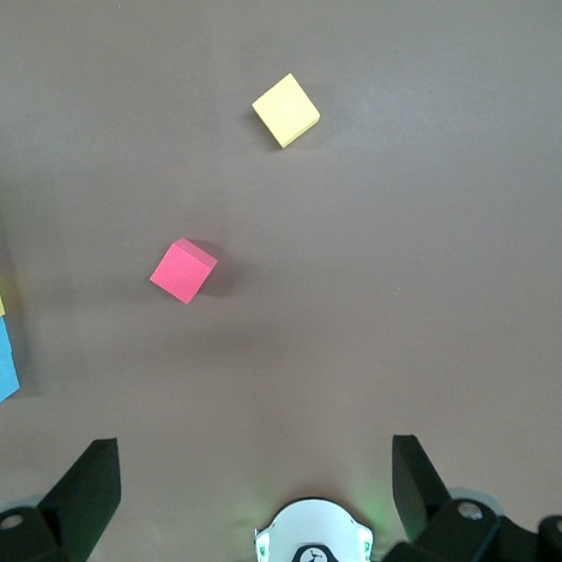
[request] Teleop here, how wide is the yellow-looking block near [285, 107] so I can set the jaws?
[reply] Around 0.060 m, I'd say.
